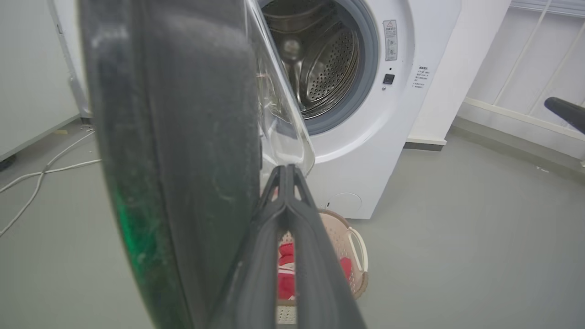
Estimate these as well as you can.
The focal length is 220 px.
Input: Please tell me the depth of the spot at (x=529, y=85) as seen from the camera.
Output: The camera is 140.2 cm from the spot at (x=529, y=85).
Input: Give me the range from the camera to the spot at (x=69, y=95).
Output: The camera is 102.0 cm from the spot at (x=69, y=95).
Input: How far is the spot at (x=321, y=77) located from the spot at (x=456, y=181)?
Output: Estimated: 82.5 cm.
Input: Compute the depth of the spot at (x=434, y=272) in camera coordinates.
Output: 65.2 cm.
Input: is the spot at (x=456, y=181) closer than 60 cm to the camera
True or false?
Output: False.
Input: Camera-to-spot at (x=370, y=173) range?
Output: 65.2 cm or so.
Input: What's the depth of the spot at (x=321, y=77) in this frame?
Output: Around 89.2 cm.
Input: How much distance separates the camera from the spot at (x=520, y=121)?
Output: I'd estimate 149.5 cm.
